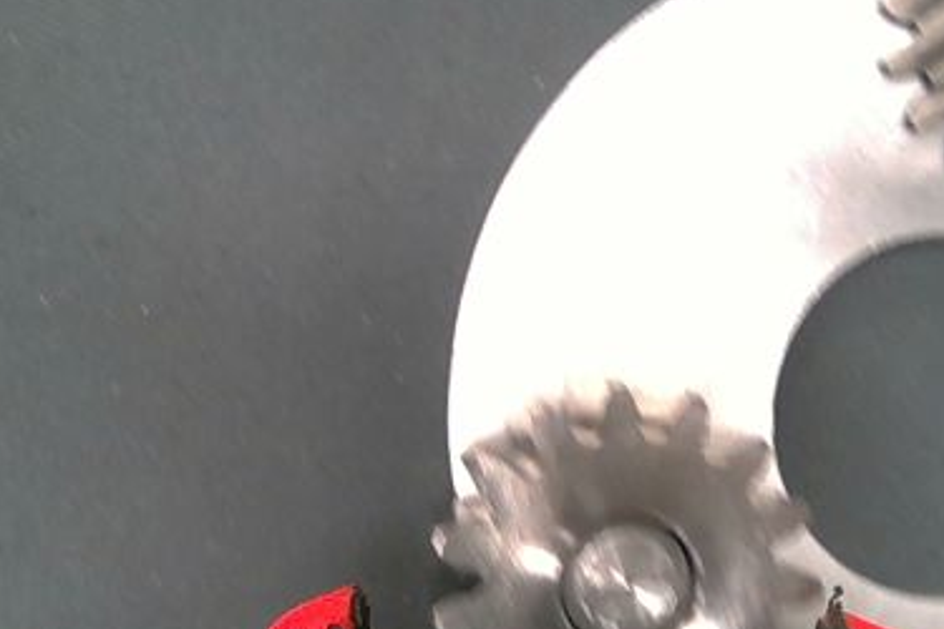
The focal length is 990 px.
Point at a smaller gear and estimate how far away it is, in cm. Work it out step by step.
Position in the image: (623, 579)
Opposite edges: (436, 628), (773, 547)
Size in the image = √((773 − 436)² + (628 − 547)²) = 347 px
Real size ≈ 3.6 cm
Depth = focal length × real size / size in the image = 990 × 3.6 / 347 = 10.3 cm
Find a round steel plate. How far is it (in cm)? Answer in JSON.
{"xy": [685, 262], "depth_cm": 13.4}
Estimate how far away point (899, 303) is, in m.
0.143
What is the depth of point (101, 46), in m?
0.134
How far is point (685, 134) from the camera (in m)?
0.134
